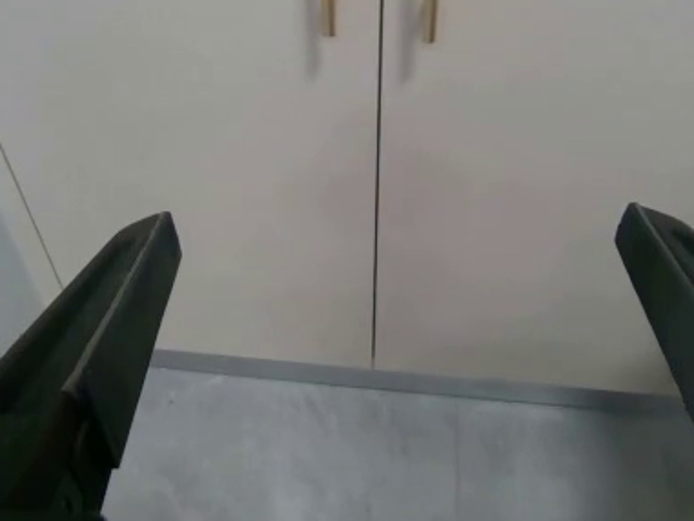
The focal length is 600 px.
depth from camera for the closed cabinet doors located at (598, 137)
About 51.9 cm

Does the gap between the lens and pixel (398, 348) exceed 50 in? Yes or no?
No

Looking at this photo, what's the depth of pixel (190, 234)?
About 63.4 cm

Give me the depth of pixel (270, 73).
About 50.9 cm

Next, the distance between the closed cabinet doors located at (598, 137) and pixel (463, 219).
About 14.4 cm

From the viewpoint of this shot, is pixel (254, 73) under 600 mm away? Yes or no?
Yes

